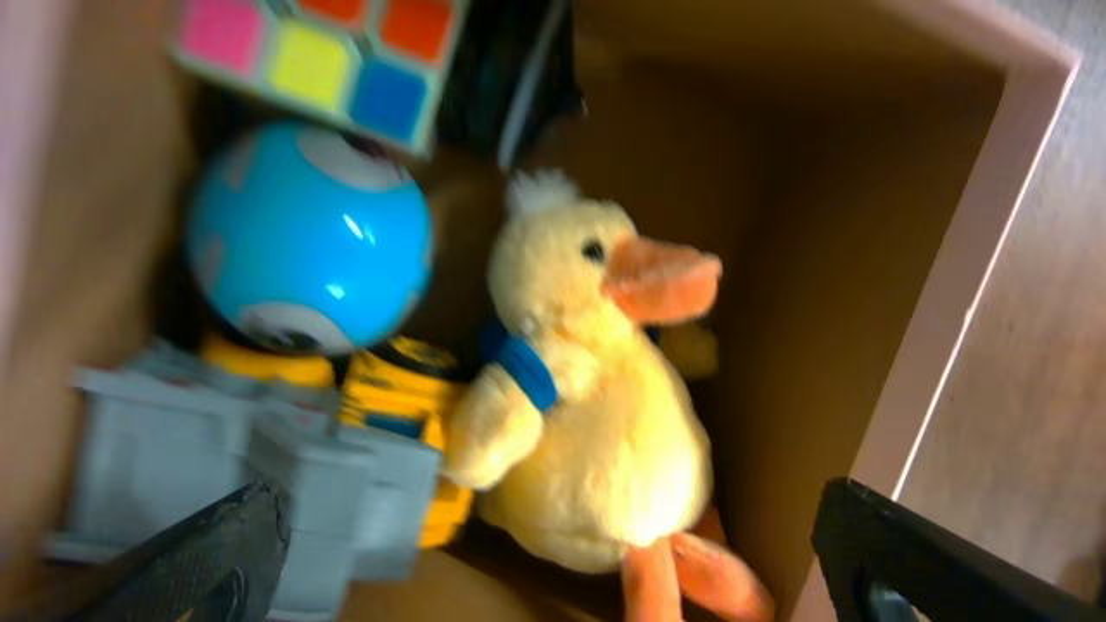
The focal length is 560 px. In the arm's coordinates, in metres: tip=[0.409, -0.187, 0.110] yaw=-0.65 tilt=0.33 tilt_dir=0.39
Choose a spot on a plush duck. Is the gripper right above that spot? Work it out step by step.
Plush duck: at (578, 437)
Where the gripper would land: (515, 398)
Offset right in the image: about 0.017 m
Offset up in the image: about -0.012 m
Image right, in the arm's axes = (cos(yaw), sin(yaw)) = (cos(-0.65), sin(-0.65)) = (0.796, -0.605)
Image up, in the arm's axes = (-sin(yaw), cos(yaw)) = (0.605, 0.796)
Move = offset right * image right + offset up * image up = 0.017 * (0.796, -0.605) + (-0.012) * (0.605, 0.796) = (0.006, -0.020) m
Target = tip + move = (0.409, -0.187) + (0.006, -0.020) = (0.415, -0.207) m
Length of the move = sqrt(0.006^2 + (-0.020)^2) = 0.021 m
Lined up (within 0.02 m)? 0.021 >= 0.02, so no
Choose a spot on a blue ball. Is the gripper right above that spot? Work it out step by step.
Blue ball: at (308, 242)
Where the gripper would land: (515, 398)
Offset right in the image: about -0.048 m
Offset up in the image: about 0.042 m
Image right, in the arm's axes = (cos(yaw), sin(yaw)) = (cos(-0.65), sin(-0.65)) = (0.796, -0.605)
Image up, in the arm's axes = (-sin(yaw), cos(yaw)) = (0.605, 0.796)
Move = offset right * image right + offset up * image up = -0.048 * (0.796, -0.605) + 0.042 * (0.605, 0.796) = (-0.013, 0.062) m
Target = tip + move = (0.409, -0.187) + (-0.013, 0.062) = (0.396, -0.125) m
Length of the move = sqrt((-0.013)^2 + 0.062^2) = 0.063 m
Lined up (within 0.02 m)? 0.063 >= 0.02, so no
